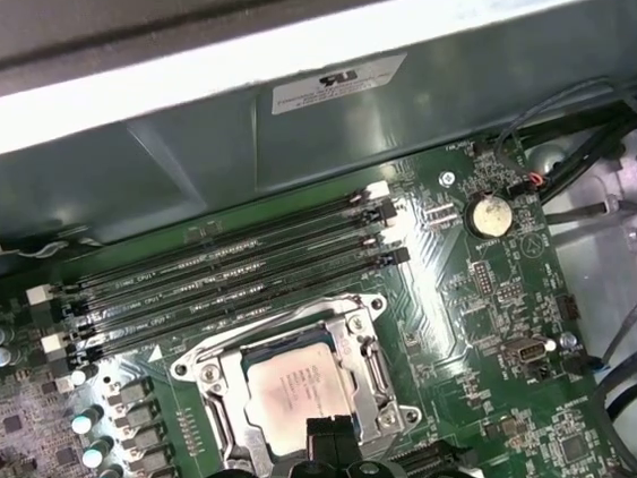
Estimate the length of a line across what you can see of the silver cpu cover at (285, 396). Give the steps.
True size ≈ 8.2 cm
Opposite edges: (210, 420), (385, 365)
Size in pixels = √((385 − 210)² + (420 − 365)²) = 183 px
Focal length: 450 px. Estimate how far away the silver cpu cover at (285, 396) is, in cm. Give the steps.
Depth = focal length × true size / size in pixels = 450 × 8.2 / 183 = 20.2 cm
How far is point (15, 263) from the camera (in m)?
0.18
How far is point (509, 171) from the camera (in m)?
0.22
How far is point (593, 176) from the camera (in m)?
0.25
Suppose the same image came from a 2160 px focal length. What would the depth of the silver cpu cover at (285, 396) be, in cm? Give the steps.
Depth = focal length × true size / size in pixels = 2160 × 8.2 / 183 = 96.8 cm
